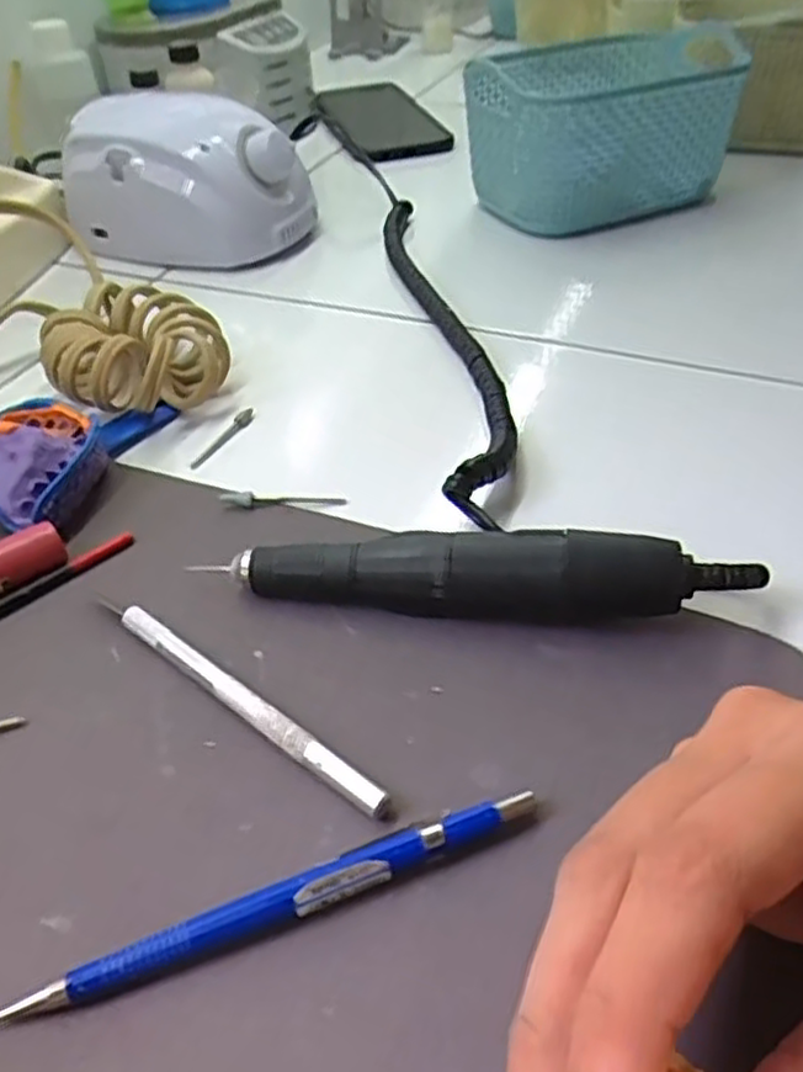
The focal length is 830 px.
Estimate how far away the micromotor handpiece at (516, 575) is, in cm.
27.6
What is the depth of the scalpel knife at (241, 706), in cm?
25.8
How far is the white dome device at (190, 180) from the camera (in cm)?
51.5
